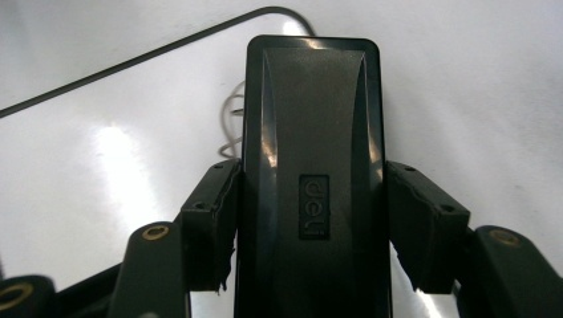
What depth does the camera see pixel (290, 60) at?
I'd say 8.8 cm.
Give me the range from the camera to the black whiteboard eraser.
The depth is 8.3 cm.
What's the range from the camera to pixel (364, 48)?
It's roughly 9.0 cm from the lens.
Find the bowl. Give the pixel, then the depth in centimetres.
I don't see any bowl in this image.
